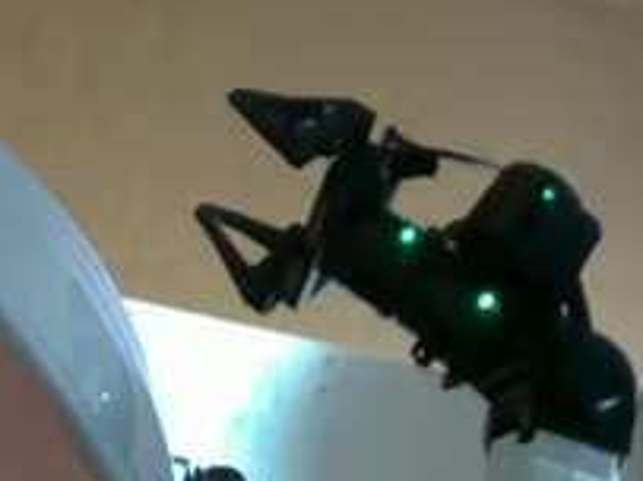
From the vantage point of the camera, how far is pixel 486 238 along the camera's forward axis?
2.042 ft

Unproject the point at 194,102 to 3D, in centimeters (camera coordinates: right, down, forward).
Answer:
(-12.9, -13.8, 102.3)

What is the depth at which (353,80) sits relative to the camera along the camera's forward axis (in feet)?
3.401

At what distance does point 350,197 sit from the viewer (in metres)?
0.621

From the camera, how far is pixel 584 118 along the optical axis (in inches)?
42.70

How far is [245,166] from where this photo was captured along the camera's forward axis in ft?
3.447

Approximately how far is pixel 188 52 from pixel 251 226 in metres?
0.355

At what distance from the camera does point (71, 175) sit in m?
1.030

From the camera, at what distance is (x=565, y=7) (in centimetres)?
104.3

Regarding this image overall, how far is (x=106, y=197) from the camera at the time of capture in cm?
104.3

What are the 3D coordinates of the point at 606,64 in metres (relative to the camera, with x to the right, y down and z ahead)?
(0.277, -0.177, 1.068)

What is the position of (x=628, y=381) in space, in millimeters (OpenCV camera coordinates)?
(161, 74, 594)

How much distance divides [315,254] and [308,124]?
0.079 m

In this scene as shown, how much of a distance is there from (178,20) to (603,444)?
0.593 meters

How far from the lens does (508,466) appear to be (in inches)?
22.98
